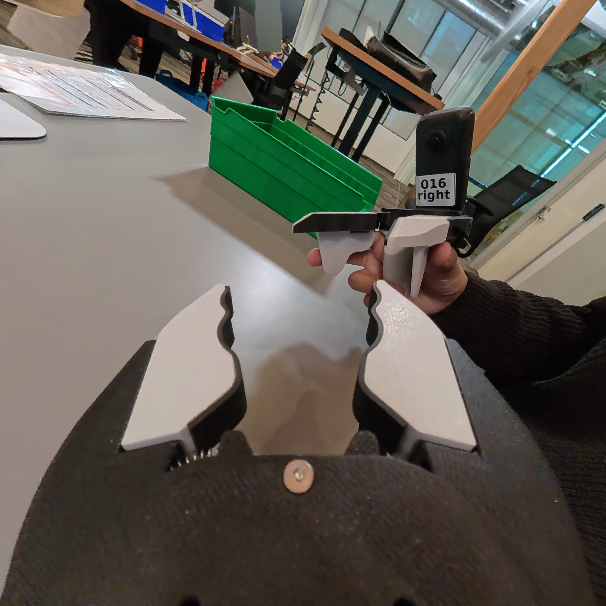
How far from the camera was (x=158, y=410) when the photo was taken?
0.066 metres

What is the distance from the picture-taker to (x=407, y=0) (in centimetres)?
475.9

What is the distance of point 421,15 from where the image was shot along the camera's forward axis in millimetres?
4827

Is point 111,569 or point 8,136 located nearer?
point 111,569

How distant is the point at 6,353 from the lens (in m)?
0.152

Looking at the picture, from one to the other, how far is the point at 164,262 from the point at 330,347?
7.57 inches

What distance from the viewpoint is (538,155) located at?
161.86 inches

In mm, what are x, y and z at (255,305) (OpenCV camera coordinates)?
(-50, 3, 270)

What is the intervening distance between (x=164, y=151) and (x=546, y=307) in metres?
0.605

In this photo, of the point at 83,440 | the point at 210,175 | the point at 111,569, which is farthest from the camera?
the point at 210,175

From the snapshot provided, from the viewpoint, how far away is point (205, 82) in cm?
271.6

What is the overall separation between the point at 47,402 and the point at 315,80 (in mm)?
6186

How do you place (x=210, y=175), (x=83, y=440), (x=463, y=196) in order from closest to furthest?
(x=83, y=440) < (x=463, y=196) < (x=210, y=175)

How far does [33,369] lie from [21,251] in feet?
0.362

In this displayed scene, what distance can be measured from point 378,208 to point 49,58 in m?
3.609

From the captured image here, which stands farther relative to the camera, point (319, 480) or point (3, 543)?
point (3, 543)

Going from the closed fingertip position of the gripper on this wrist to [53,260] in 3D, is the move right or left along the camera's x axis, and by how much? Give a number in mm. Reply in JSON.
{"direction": "left", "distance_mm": 201}

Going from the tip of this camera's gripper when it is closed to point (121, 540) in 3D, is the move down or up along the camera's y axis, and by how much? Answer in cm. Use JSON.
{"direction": "down", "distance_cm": 4.9}

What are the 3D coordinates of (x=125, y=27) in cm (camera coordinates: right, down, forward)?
(-126.5, -195.6, 180.8)

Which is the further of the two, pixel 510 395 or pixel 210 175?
pixel 210 175

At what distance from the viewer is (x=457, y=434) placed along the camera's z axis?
60mm

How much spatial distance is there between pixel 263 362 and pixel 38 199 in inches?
10.38

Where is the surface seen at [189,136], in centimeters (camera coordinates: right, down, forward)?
(-22.9, -33.5, 51.3)

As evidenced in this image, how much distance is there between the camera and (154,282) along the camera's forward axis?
23.4 cm

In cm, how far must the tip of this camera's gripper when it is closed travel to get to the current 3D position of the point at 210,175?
38.9

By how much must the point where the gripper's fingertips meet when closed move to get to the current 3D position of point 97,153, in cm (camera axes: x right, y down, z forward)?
(-27.0, -18.7, 19.0)

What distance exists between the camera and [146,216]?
11.46 inches
